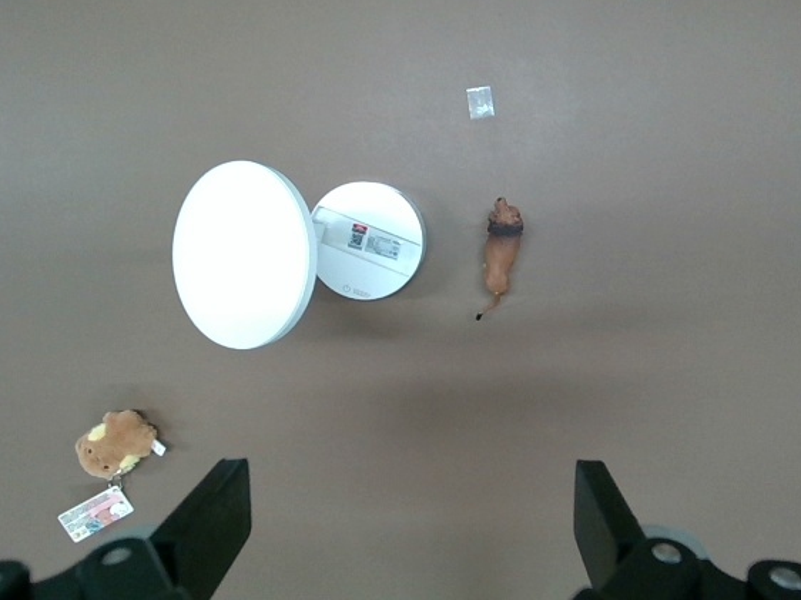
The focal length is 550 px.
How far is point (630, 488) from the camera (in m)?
0.592
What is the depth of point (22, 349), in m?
0.619
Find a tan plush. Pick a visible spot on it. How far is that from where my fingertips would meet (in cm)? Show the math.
Where the fingertips would meet: at (414, 473), depth ≈ 16.4 cm
Tan plush: at (113, 446), depth ≈ 58.5 cm
Ahead = object depth - fingertip depth = 58.5 - 16.4 = 42.1 cm
Right of the fingertips ≈ -34.8 cm
Down from the fingertips ≈ 13.3 cm
Straight-line distance = √(ahead² + right² + down²) = √(42.1² + (-34.8)² + 13.3²) = 56.2 cm
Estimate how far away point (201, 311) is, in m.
0.352
